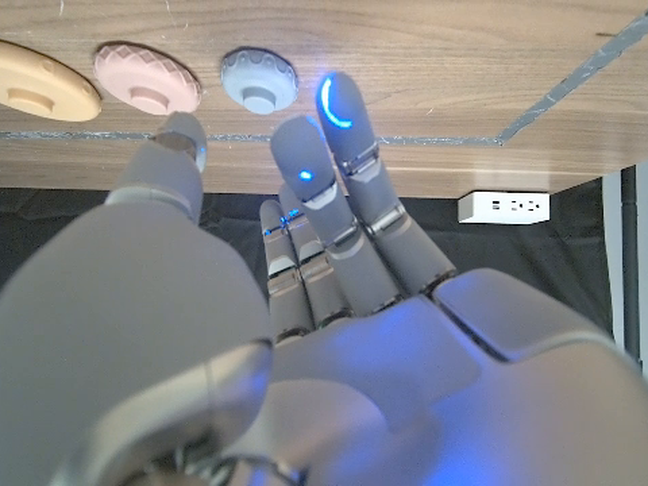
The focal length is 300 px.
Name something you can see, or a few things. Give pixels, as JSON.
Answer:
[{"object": "pink ring", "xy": [147, 78]}, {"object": "grey-blue ring", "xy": [261, 77]}]

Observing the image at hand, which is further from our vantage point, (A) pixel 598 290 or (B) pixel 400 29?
(A) pixel 598 290

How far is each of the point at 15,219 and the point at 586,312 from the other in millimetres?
1138

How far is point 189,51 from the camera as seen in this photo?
0.229m

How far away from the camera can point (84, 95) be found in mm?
266

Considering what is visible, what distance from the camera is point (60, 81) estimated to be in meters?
0.248

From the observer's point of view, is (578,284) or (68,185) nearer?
(578,284)

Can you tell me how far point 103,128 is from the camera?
0.360 m

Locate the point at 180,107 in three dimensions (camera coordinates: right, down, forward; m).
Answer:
(-0.124, -0.108, 0.266)

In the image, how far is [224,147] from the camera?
0.403 metres

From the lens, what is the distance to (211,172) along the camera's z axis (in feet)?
1.637

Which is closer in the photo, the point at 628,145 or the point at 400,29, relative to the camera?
the point at 400,29

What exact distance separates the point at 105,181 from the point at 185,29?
48.6 centimetres

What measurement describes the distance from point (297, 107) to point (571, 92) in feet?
0.794

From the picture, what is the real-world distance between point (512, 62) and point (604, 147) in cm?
23.4

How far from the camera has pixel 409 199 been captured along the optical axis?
0.624 metres

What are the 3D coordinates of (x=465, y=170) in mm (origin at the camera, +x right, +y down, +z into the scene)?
(213, -100, 453)

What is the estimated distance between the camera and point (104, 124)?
34.9cm
